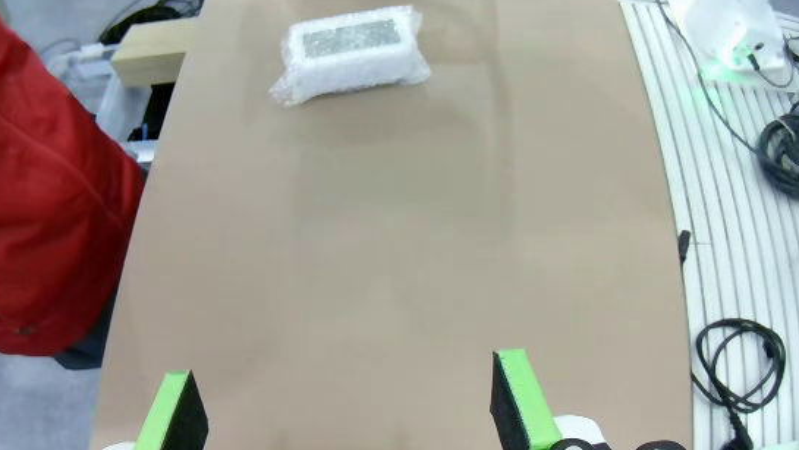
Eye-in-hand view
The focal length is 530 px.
Question: Longest side of the wrapped clock — how long?
Options: 0.226 m | 0.153 m
Answer: 0.153 m

Question: What depth would a depth sensor at the camera report for the table?
Options: 0.512 m | 1.124 m
Answer: 0.512 m

Question: Can you tell how far the wrapped clock is from the camera?
Options: 0.967 m | 0.333 m | 0.568 m
Answer: 0.568 m

